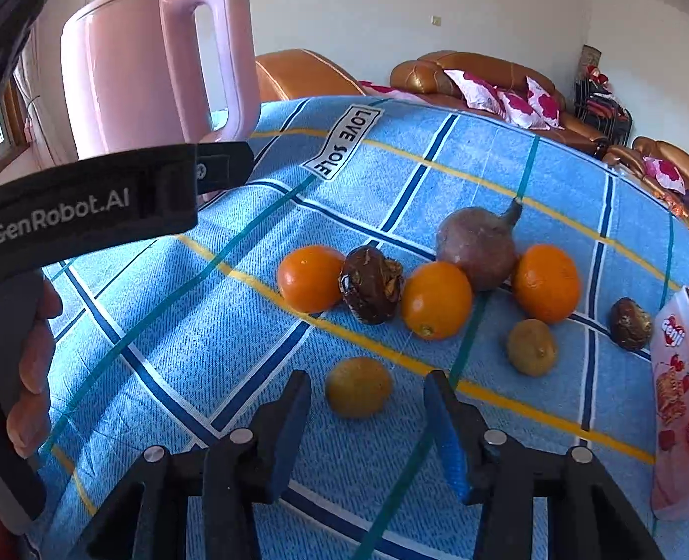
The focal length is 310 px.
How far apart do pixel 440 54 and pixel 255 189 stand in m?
2.51

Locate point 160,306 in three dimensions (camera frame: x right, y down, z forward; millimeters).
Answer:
(-109, 14, 156)

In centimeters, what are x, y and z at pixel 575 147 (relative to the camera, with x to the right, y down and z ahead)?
(194.5, -118.9, 188.0)

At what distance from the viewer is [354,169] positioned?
0.23 metres

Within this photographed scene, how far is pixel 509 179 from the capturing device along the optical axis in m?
0.21

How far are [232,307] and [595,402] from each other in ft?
0.68

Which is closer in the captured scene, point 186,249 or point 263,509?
point 263,509

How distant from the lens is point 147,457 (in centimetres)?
5.9

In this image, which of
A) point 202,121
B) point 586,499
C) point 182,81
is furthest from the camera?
point 202,121

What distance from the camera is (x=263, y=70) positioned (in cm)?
86.9

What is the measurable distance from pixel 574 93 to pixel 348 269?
431.9cm

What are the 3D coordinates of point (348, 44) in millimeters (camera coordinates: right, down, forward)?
(-2, -1704, 1720)

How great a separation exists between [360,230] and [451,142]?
11.6 cm

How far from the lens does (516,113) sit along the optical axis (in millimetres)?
1730

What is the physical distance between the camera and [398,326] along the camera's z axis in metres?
0.15

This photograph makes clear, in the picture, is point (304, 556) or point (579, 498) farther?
point (304, 556)

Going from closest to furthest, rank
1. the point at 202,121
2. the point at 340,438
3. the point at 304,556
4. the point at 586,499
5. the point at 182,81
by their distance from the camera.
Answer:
1. the point at 586,499
2. the point at 304,556
3. the point at 340,438
4. the point at 182,81
5. the point at 202,121

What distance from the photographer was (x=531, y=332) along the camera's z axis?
12.5 cm

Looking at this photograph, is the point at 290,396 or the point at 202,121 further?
the point at 202,121

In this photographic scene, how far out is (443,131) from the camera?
235 millimetres

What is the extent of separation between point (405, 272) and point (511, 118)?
2261 mm

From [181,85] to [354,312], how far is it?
8.39 inches

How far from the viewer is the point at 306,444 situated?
0.11m
